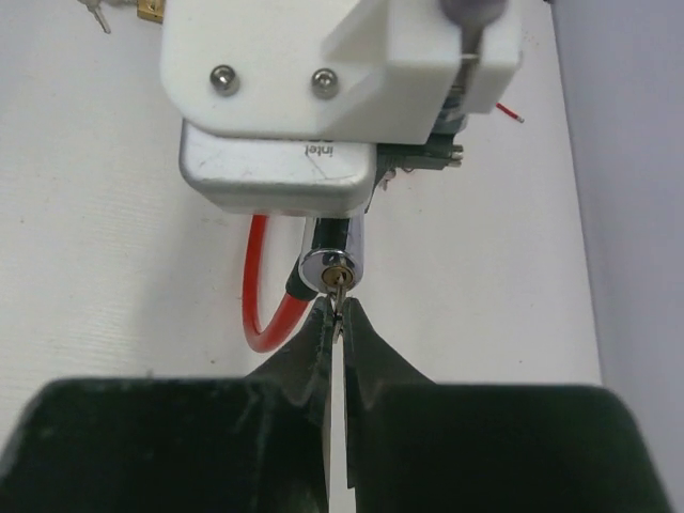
1. Looking at this photo, would you say the surface at (575, 391) is nearer to the camera than the surface at (285, 92)? Yes or no?
yes
2. Could you tell me how far apart the surface at (285, 92) and the surface at (388, 106) really are? Report lengths in cm. Reply in plain English.
Around 2.3 centimetres.
3. Compute the depth of the surface at (181, 162) in camera coordinates. Report lengths in cm. Reply in plain English.
Maybe 8.4 centimetres.
4. Looking at this photo, is the surface at (501, 210) or the surface at (44, 34) farther from where the picture was taken? Reply in plain English.
The surface at (501, 210) is deeper.
5. If I'm looking through this camera, how far away is the surface at (388, 106)? Report lengths in cm. Reply in plain English.
6.9 centimetres or so.
